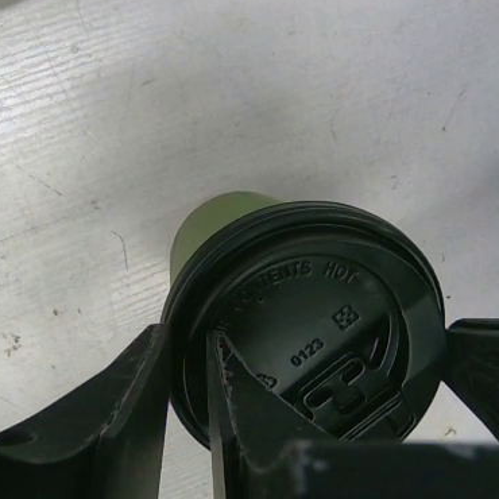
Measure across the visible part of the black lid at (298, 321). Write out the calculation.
True size ≈ 8.1 cm
Edge pixels: (170, 325), (443, 318)
Apparent size = √((443 - 170)² + (325 - 318)²) = 273 px
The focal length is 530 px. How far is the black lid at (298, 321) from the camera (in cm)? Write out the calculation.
Distance = focal length × true size / apparent size = 530 × 8.1 / 273 = 15.7 cm
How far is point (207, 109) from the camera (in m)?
0.24
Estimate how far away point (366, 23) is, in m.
0.24
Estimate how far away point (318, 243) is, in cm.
14.5
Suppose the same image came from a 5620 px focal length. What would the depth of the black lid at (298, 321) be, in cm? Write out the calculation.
Distance = focal length × true size / apparent size = 5620 × 8.1 / 273 = 166.7 cm
